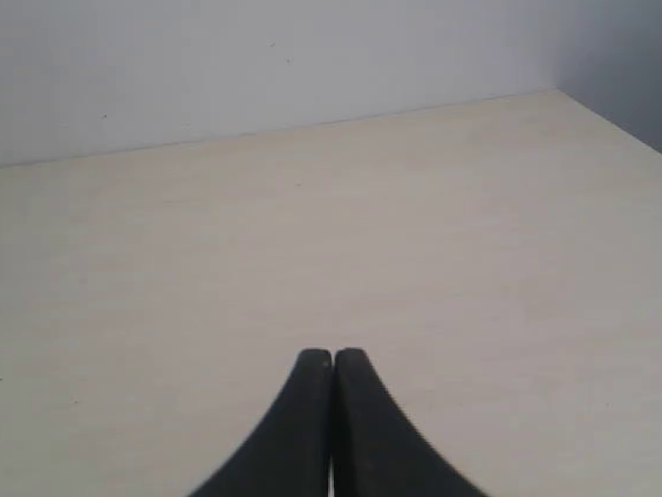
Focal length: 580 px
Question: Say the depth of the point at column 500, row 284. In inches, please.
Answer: 16.8 inches.

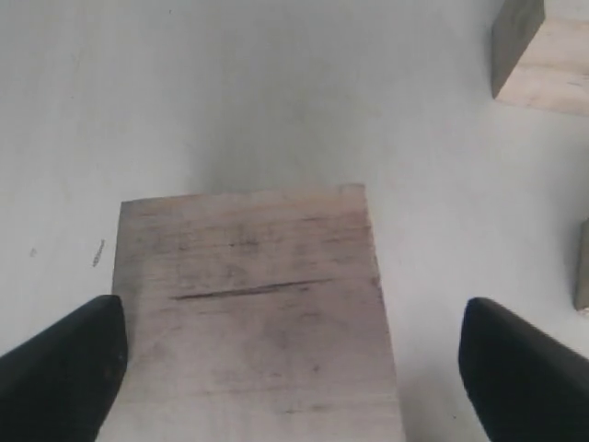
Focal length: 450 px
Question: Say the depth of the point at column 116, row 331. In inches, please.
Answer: 4.4 inches.

